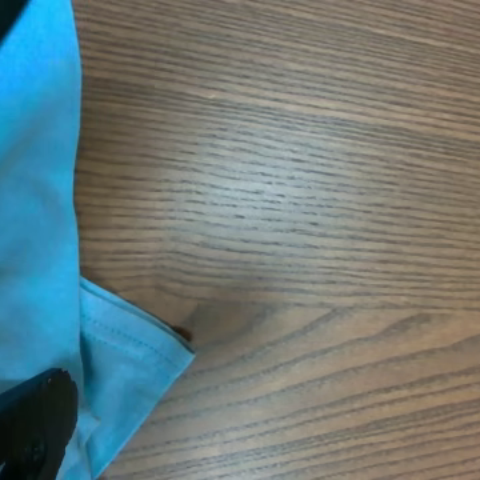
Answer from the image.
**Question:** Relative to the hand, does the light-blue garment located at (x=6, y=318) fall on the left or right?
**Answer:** left

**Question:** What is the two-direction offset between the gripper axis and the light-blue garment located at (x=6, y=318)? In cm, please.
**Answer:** 10.4 centimeters left and 2.5 centimeters down

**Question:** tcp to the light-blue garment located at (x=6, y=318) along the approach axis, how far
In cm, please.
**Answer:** around 6.1 centimeters

